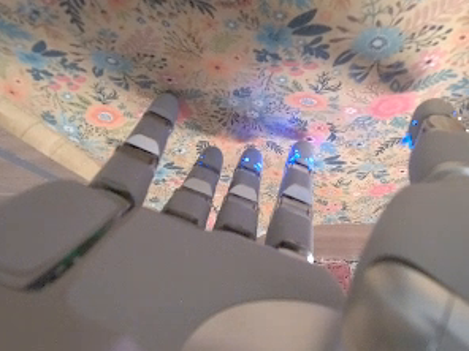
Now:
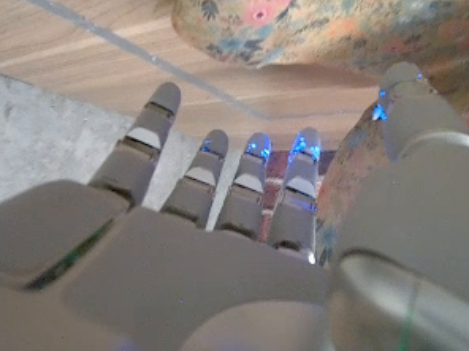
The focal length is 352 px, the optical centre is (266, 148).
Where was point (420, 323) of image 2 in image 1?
moved
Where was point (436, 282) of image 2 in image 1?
moved
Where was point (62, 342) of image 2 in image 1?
moved
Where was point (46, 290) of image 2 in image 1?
on the gripper
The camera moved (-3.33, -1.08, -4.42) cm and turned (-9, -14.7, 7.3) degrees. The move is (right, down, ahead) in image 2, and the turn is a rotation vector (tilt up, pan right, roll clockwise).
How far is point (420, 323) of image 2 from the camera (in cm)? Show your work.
Match in image 1: it moved, so can't triangulate
Depth by eye: about 4.5 cm
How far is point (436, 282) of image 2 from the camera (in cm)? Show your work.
Match in image 1: it moved, so can't triangulate
Depth by eye: about 4.7 cm
